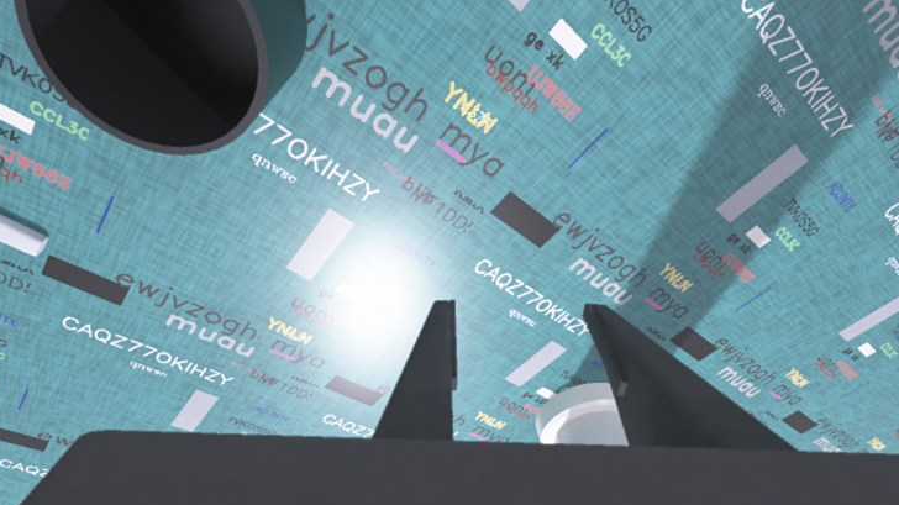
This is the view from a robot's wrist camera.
What's the approach distance from the fingertips to the mug? Approx. 11.3 centimetres
What's the forward offset of pixel 625,206 from the fingertips along the tool axis? Approx. 15.2 centimetres
How far apart sideways are the gripper tips and the mug, and in what direction? Left 15.2 centimetres
remaining gripper advance to pixel 663,206? Approx. 15.4 centimetres
How far left/right must the TCP travel to sit in line with pixel 625,206? Right 9.2 centimetres
